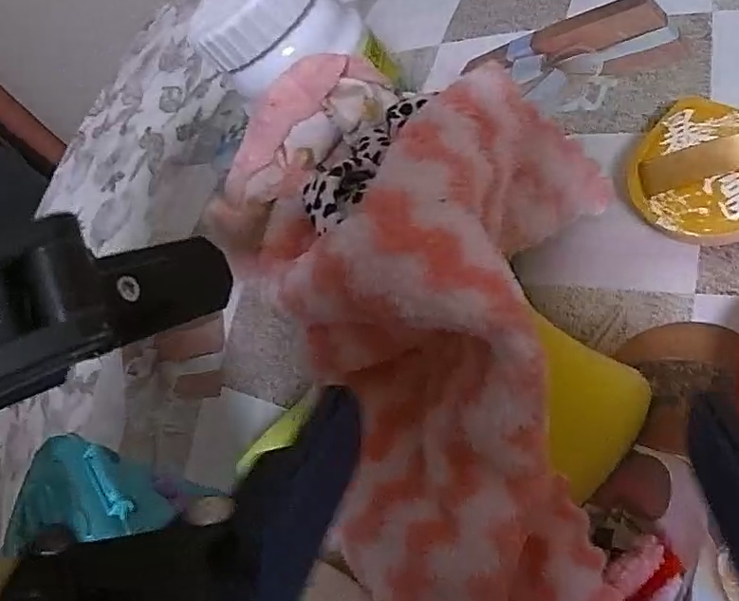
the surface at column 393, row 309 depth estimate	11.3 cm
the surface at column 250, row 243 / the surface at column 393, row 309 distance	10.0 cm
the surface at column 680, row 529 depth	13.2 cm
